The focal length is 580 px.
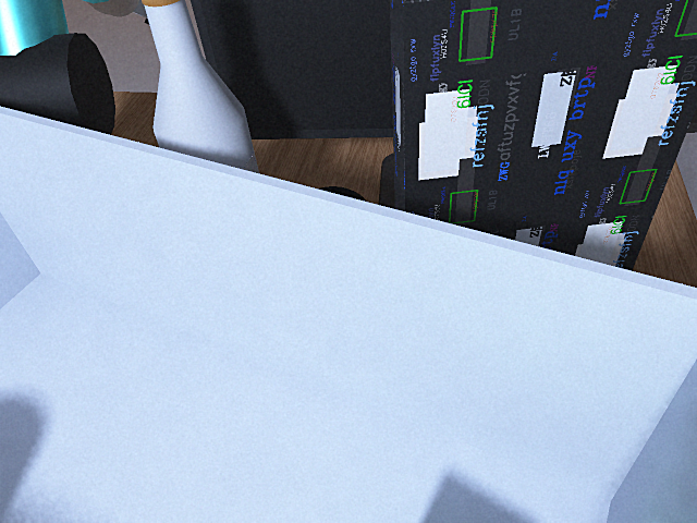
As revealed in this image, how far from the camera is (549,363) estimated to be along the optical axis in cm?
34.5

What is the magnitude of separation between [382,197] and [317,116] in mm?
124

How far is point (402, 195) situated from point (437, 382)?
137 millimetres

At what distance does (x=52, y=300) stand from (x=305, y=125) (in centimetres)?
31.7

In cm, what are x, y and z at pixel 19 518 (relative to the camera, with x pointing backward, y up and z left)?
(-44.3, -19.5, 25.1)

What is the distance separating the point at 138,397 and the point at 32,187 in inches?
7.98

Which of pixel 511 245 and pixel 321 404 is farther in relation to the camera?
pixel 321 404

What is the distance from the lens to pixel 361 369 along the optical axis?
454 mm

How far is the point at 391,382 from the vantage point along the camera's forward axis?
0.45 metres

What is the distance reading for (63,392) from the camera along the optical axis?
0.52 m

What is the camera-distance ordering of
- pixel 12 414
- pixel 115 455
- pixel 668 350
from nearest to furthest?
pixel 668 350 → pixel 115 455 → pixel 12 414

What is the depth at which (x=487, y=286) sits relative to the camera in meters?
0.33

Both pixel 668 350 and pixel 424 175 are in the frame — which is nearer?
pixel 668 350

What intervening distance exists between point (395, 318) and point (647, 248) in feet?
1.14

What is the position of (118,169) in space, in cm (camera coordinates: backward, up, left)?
(-41.8, 6.6, 16.6)

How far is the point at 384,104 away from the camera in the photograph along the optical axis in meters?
0.58

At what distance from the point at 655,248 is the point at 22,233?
2.091ft

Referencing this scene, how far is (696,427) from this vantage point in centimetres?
25.4

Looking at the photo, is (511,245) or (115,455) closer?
(511,245)

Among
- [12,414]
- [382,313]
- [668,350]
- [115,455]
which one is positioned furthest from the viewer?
[12,414]

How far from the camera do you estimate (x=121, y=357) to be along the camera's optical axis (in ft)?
1.78

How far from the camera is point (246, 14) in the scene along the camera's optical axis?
528 mm

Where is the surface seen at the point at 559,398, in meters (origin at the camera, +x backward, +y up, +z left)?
(-0.364, -0.085, -0.132)
